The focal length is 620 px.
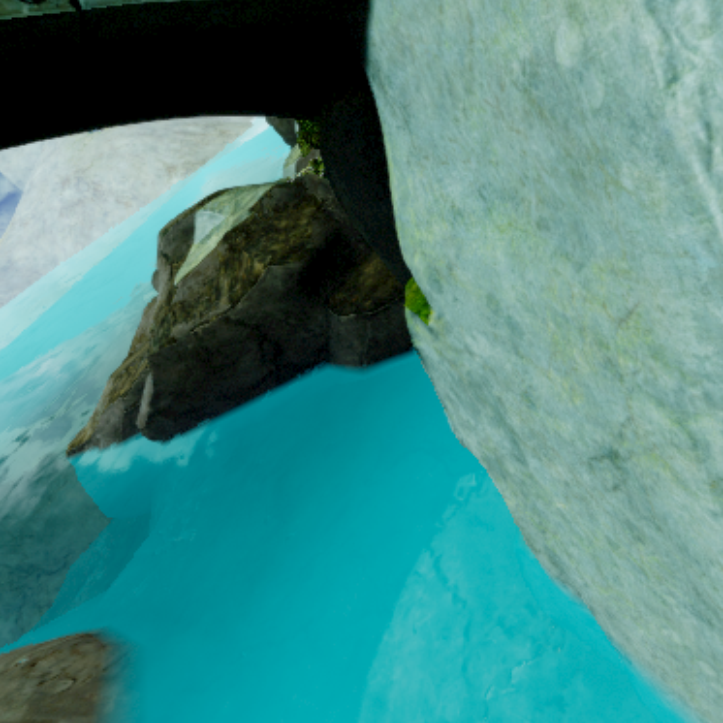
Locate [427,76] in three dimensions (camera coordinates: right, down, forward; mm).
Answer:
(198, -852, 1750)

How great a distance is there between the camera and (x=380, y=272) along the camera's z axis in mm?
6845

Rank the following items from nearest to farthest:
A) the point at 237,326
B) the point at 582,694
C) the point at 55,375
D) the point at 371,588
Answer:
1. the point at 582,694
2. the point at 371,588
3. the point at 237,326
4. the point at 55,375

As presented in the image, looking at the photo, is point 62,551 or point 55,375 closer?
point 62,551

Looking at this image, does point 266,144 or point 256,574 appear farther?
point 266,144

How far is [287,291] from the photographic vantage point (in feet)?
23.7

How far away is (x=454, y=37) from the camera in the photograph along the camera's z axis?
1.50 metres

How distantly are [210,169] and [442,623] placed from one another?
4738 cm

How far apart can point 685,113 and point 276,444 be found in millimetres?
7349

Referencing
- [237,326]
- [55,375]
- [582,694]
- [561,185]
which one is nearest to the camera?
[561,185]

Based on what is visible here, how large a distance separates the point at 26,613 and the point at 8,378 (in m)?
13.2

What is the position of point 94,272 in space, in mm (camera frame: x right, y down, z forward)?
(-18477, -6642, 46430)

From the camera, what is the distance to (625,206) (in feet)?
4.13

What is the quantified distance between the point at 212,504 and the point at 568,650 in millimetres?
4809

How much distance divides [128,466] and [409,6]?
961 centimetres

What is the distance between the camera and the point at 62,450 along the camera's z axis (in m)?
29.9

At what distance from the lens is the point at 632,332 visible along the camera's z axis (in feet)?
4.96

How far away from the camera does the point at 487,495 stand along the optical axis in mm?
5298

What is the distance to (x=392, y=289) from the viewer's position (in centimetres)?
651

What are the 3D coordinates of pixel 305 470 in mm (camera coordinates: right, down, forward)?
(-561, 1146, 7190)

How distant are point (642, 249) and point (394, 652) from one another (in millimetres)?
4342

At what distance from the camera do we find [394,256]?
426 centimetres

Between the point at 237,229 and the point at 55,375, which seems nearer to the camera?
the point at 237,229
